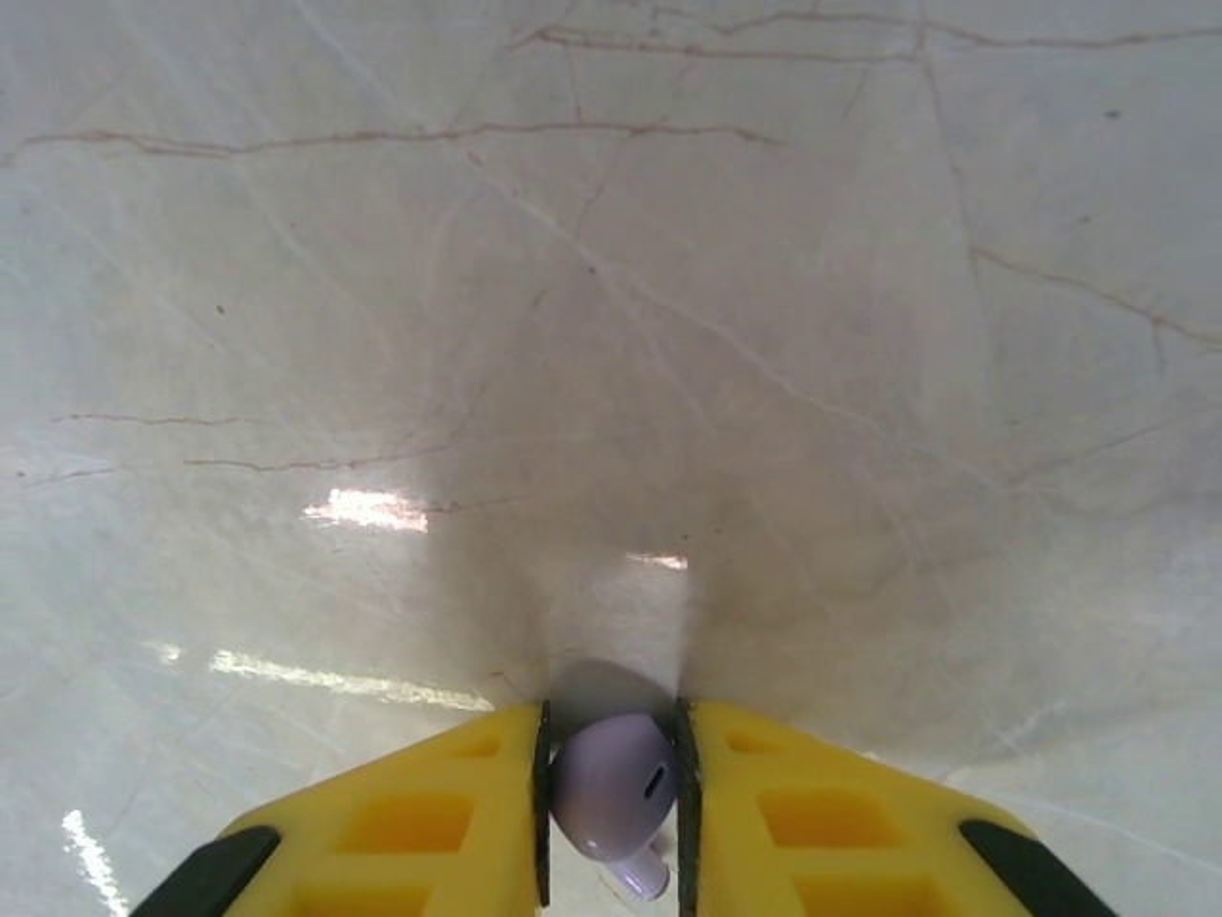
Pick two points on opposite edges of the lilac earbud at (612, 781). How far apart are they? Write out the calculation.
Real size ≈ 1.7 cm
Edge pixels: (604, 864), (620, 714)
Apparent size = √((620 − 604)² + (864 − 714)²) = 151 px
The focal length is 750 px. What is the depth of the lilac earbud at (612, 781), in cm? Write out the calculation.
Depth = focal length × real size ÷ apparent size = 750 × 1.7 ÷ 151 = 8.4 cm
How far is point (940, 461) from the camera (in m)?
0.07
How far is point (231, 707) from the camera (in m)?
0.10
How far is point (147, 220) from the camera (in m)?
0.07
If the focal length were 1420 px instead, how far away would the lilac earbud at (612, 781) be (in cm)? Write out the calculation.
Depth = focal length × real size ÷ apparent size = 1420 × 1.7 ÷ 151 = 16.0 cm
